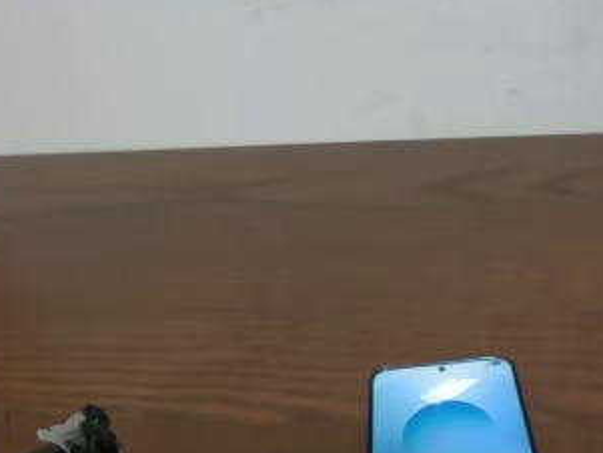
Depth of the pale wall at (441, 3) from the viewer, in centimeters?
Roughly 53.9 cm from the viewpoint.
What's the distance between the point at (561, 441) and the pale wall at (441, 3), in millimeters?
About 387 mm.
